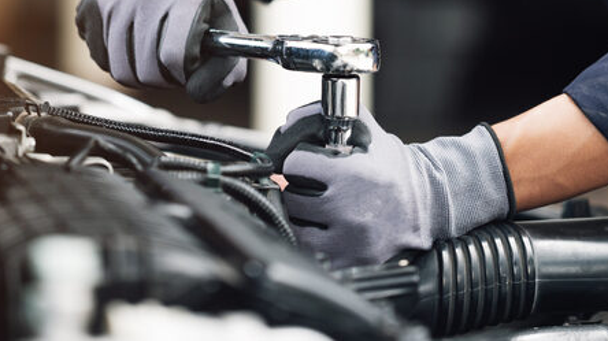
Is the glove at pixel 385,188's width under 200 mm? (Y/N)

Y.

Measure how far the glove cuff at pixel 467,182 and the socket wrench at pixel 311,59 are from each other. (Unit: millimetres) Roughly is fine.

173 mm.

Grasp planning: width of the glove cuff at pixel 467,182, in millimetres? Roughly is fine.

83 mm.

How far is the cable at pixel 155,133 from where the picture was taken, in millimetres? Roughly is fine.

1000 mm.

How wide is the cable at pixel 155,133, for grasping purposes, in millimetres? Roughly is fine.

9 mm.

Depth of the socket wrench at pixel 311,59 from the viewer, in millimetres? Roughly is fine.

958 mm.

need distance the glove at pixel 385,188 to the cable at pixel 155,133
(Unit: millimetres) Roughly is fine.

182 mm.

